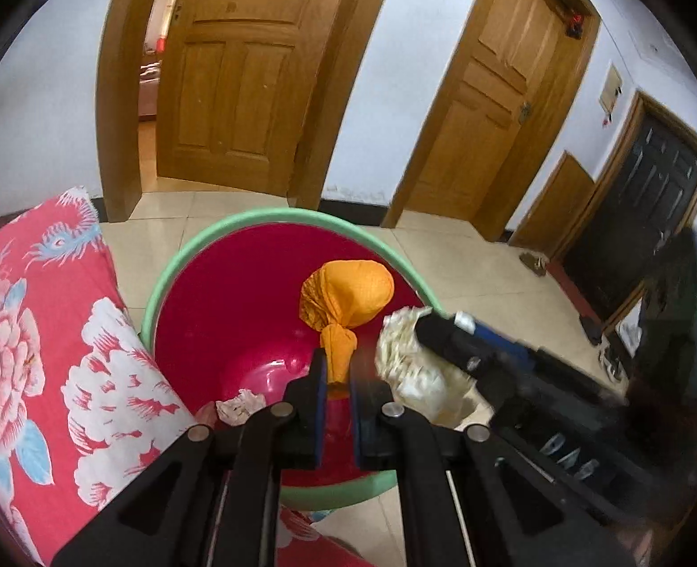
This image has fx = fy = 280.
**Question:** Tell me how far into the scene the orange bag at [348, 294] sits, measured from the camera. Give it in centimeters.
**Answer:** 12.0

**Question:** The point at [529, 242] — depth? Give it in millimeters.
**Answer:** 1885

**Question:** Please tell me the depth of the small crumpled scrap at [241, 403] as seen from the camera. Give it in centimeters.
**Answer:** 32.1

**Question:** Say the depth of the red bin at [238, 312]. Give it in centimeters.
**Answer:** 29.5

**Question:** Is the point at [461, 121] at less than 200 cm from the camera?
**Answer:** Yes.

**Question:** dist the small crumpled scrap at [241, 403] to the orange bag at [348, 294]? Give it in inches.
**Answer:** 11.5

